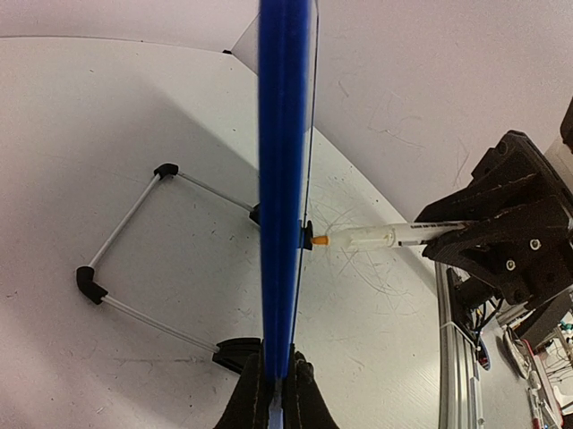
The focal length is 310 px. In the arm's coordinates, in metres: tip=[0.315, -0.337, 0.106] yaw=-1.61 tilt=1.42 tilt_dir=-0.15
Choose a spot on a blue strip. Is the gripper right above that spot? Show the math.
Blue strip: at (283, 24)
Going straight down, the gripper lands at: (174, 414)
Offset right in the picture ≈ -0.056 m, after correcting for the viewing angle (in raw pixels, the point is right of the landing spot)
Offset up in the picture ≈ -0.008 m, after correcting for the viewing angle (in raw pixels, the point is above the landing spot)
Picture right, in the arm's axes = (cos(yaw), sin(yaw)) = (cos(-1.61), sin(-1.61)) = (-0.039, -0.999)
Picture up, in the arm's axes = (-sin(yaw), cos(yaw)) = (0.999, -0.039)
Move = offset right × picture right + offset up × picture up = -0.056 × (-0.039, -0.999) + (-0.008) × (0.999, -0.039) = (-0.006, 0.056) m
Target = tip + move = (0.315, -0.337) + (-0.006, 0.056) = (0.309, -0.281) m
Length of the move = √((-0.006)² + 0.056²) = 0.056 m
Lined up (within 0.02 m)? 0.056 ≥ 0.02, so no
